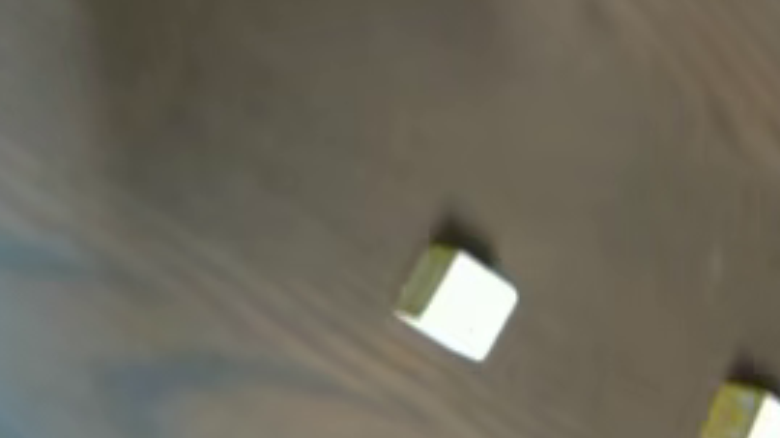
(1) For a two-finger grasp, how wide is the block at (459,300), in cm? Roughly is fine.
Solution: The block at (459,300) has a width of 4 cm.
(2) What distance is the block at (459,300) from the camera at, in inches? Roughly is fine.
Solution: The distance from the camera to the block at (459,300) is 14 in.
